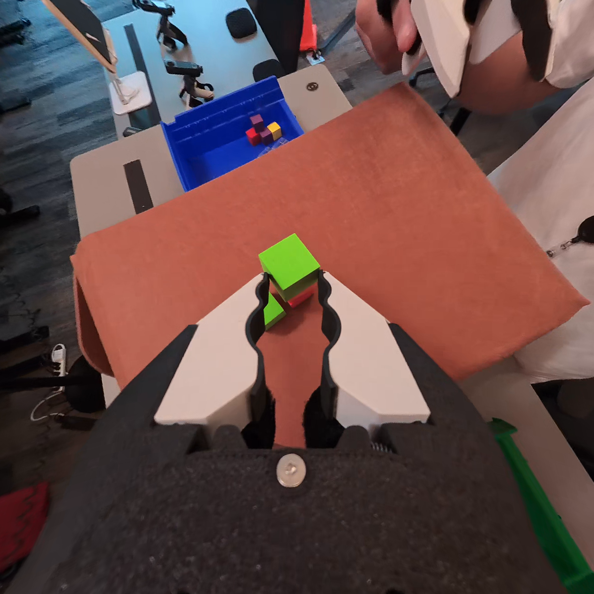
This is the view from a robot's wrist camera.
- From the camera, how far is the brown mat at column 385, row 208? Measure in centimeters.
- The camera is 22.6 centimeters from the brown mat at column 385, row 208.
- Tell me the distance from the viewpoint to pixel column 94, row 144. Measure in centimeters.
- That's 210.5 centimeters.
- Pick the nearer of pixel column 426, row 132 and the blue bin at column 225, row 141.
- pixel column 426, row 132
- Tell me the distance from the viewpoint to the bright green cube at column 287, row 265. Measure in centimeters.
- Roughly 13.8 centimeters from the viewpoint.
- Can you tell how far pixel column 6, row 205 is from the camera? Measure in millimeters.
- Close to 1961 millimeters.
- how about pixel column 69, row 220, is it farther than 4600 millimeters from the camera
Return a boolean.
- false
